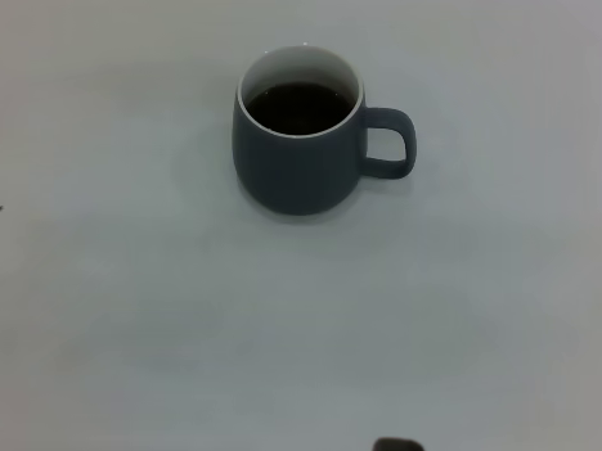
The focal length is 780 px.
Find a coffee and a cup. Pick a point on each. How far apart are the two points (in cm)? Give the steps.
Coffee: at (299, 108), depth: about 53.8 cm
Cup: at (296, 175), depth: about 50.3 cm
Gap in the image plane: about 5.1 cm
Depth gap = 53.8 - 50.3 = 3.5 cm
Total distance = sqrt(gap in the image plane^2 + depth gap^2) = sqrt(5.1^2 + 3.5^2) = 6.2 cm
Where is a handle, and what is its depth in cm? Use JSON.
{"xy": [396, 121], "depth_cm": 53.2}
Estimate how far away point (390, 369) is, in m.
0.49
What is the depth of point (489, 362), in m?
0.49
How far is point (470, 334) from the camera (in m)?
0.50
